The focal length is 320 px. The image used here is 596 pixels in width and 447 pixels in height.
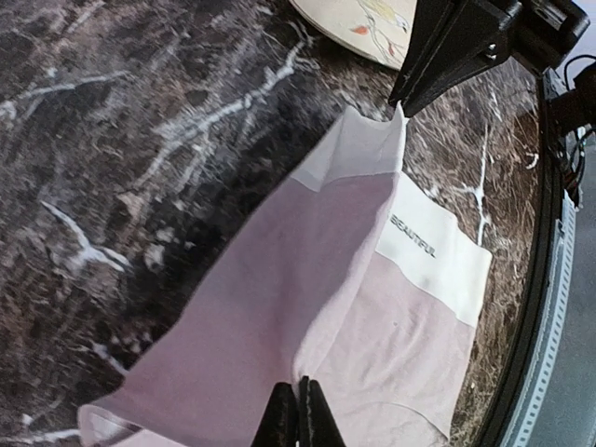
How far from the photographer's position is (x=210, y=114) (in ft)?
0.67

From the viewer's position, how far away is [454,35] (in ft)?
0.38

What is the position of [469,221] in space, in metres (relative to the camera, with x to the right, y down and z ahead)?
(0.168, -0.003, 0.267)

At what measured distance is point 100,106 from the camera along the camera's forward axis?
0.590 ft

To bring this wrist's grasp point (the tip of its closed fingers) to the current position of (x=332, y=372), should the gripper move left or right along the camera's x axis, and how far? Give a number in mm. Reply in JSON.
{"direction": "right", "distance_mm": 26}

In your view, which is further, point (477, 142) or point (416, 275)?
point (477, 142)

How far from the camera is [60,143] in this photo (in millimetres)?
167

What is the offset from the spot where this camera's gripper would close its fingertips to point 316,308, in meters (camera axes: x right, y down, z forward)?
(0.008, -0.021, 0.029)

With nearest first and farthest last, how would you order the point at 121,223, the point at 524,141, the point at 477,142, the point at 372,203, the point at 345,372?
the point at 372,203
the point at 121,223
the point at 345,372
the point at 477,142
the point at 524,141

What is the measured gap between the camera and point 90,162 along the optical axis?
0.566ft

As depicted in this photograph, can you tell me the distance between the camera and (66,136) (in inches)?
6.66

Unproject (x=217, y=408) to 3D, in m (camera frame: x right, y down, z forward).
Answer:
(-0.040, 0.102, 0.154)

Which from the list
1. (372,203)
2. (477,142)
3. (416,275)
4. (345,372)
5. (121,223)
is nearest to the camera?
(372,203)

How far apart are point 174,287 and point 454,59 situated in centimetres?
19.3

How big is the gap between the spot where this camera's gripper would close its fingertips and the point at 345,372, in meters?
0.12

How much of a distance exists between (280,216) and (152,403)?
0.453 ft

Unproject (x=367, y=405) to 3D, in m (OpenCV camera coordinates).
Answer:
(0.056, 0.131, 0.202)

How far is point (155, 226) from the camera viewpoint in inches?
7.10

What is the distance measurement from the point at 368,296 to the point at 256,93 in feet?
0.54

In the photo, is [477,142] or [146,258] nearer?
[146,258]

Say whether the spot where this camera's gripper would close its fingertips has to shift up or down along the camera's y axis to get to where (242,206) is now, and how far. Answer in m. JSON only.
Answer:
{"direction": "up", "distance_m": 0.066}

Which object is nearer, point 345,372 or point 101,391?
point 101,391

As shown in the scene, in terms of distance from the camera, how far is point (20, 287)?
14.4cm

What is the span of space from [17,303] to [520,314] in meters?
0.44

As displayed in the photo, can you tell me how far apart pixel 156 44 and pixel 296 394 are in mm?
241

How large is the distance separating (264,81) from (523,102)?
403mm

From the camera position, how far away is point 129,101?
0.19m
